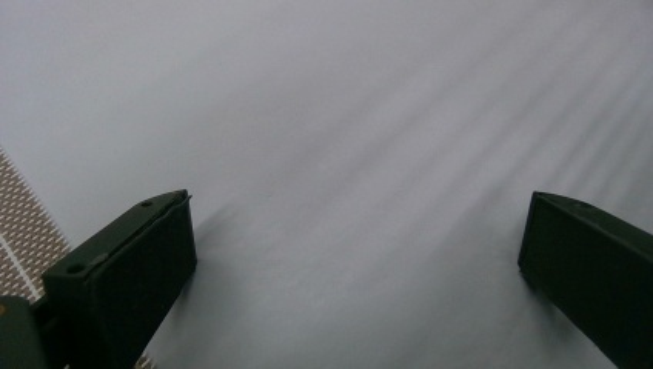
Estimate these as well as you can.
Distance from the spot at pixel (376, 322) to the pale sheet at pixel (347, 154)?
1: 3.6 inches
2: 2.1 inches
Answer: 2
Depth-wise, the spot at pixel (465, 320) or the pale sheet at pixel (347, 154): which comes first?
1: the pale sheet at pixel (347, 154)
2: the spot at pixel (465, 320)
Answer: 2
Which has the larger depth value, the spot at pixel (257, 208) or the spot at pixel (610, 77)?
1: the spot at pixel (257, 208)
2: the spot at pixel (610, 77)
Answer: 2
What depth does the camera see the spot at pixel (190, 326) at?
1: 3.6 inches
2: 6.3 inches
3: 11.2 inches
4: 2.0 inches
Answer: 1
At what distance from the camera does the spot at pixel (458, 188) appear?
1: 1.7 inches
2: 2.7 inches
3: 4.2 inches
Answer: 3
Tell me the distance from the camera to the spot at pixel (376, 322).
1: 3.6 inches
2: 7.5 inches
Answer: 1
